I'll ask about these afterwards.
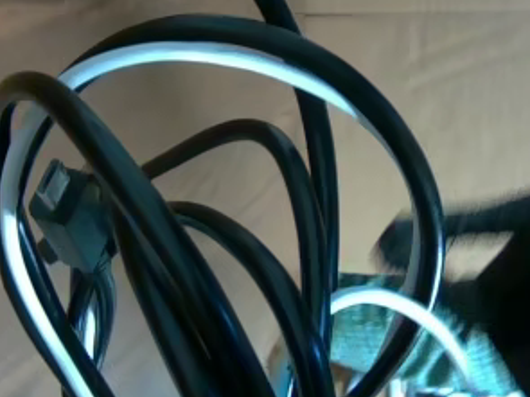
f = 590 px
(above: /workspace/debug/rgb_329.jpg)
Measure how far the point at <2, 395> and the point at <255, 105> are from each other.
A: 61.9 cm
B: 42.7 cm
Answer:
B: 42.7 cm
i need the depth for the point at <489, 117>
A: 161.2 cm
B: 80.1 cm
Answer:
B: 80.1 cm
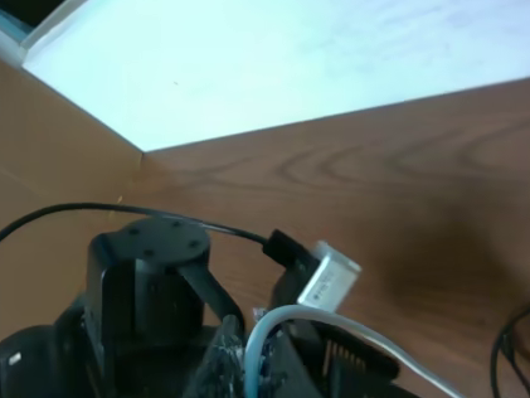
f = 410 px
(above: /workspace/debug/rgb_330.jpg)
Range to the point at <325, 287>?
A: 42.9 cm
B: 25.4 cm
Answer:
B: 25.4 cm
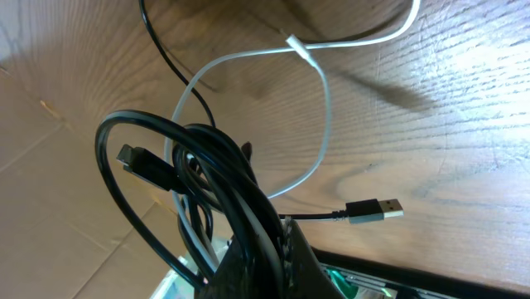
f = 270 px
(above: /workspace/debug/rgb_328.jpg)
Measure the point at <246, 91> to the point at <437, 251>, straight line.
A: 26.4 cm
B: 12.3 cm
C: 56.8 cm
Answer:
A: 26.4 cm
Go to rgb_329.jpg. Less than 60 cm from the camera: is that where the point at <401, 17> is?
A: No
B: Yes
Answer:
A: No
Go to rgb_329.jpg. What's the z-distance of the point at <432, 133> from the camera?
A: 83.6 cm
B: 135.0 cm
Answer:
A: 83.6 cm
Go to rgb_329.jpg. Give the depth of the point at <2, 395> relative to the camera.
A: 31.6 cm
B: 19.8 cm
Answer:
A: 31.6 cm
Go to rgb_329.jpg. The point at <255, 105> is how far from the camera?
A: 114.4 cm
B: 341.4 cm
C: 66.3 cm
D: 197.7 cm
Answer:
C: 66.3 cm
